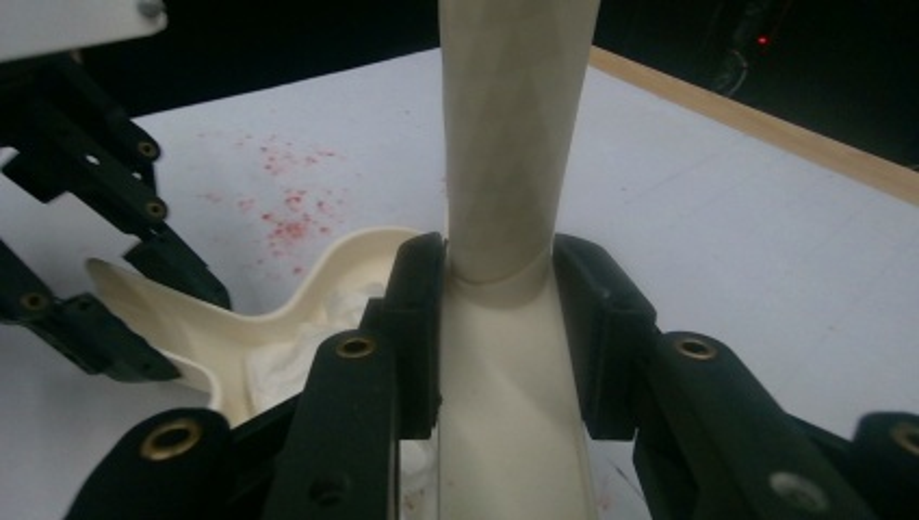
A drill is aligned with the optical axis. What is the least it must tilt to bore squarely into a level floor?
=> 46°
